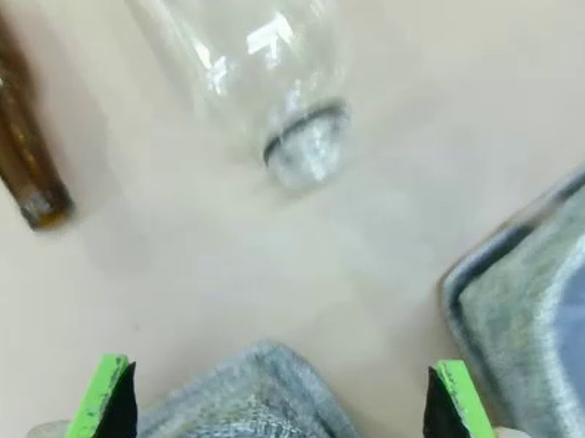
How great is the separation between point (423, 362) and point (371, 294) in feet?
0.138

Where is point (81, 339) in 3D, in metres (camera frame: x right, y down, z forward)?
(-0.110, 0.063, 0.261)

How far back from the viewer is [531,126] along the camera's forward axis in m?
0.260

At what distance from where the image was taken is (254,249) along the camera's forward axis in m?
0.261

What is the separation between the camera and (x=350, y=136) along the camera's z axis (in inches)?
10.45

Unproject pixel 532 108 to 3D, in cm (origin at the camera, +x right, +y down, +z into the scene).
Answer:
(12.7, -5.9, 26.1)

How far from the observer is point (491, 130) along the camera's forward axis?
0.857 feet

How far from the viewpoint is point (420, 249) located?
25.6 cm

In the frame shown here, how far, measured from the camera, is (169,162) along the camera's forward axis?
0.887ft

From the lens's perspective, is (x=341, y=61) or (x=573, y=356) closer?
(x=573, y=356)

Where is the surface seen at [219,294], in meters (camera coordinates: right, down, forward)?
(-0.036, 0.037, 0.259)

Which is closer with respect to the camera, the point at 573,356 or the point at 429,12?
the point at 573,356

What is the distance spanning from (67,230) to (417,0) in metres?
0.227

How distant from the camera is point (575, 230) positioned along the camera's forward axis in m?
0.161

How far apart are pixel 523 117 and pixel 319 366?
165 millimetres

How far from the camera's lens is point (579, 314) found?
0.781 feet

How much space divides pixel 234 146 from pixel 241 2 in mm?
84

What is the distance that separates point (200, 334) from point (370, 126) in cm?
13.4

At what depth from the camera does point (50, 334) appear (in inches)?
10.34

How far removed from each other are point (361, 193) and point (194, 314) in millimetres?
101
